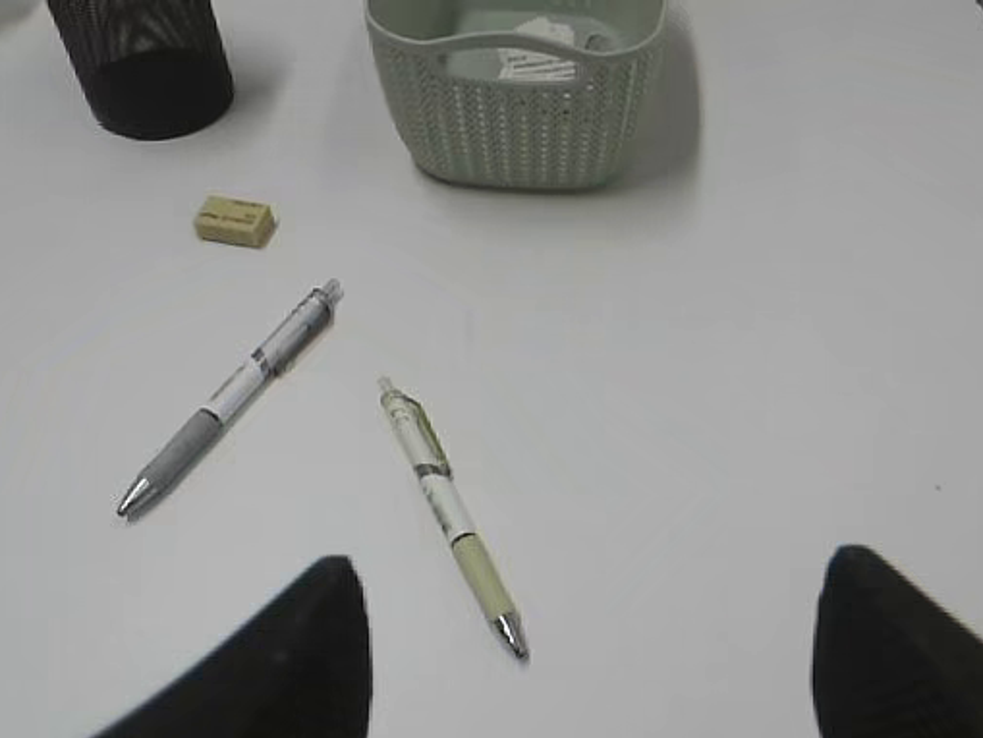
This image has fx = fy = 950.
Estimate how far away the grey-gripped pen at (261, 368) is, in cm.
43.5
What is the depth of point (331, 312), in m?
0.452
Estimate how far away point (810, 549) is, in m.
0.389
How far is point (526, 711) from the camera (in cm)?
34.2
